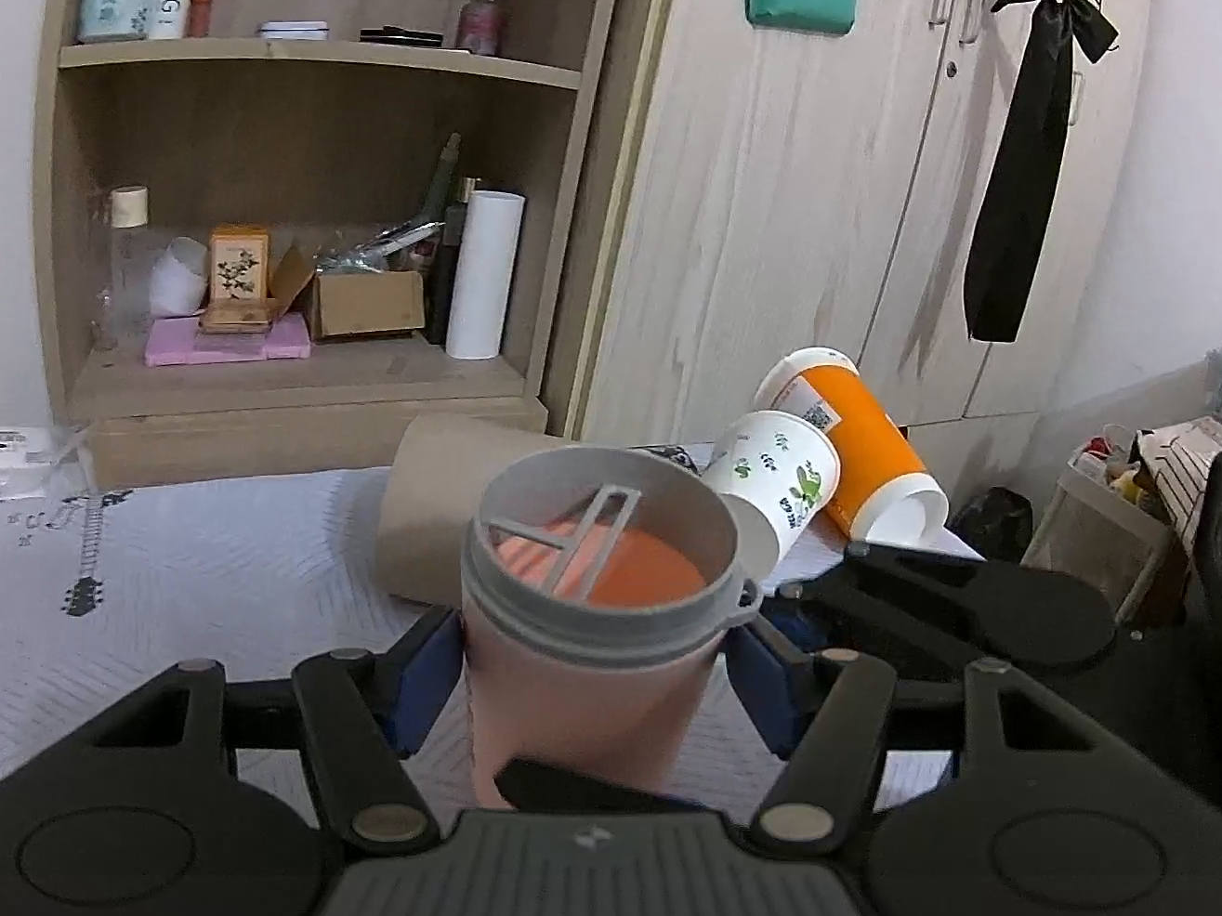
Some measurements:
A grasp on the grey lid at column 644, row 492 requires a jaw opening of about 5.4 cm.
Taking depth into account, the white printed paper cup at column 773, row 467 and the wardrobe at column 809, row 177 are 46.7 cm apart.
